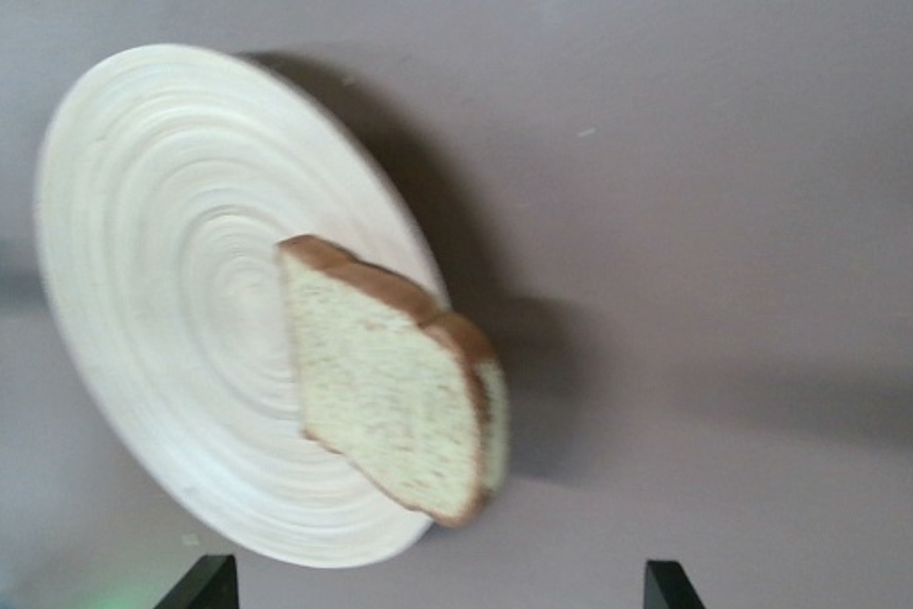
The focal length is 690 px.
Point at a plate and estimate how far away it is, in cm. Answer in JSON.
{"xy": [185, 159], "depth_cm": 35.7}
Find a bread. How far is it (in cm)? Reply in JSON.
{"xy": [403, 392], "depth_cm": 29.6}
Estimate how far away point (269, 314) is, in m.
0.381
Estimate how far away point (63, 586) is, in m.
0.709
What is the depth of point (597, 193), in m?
0.281
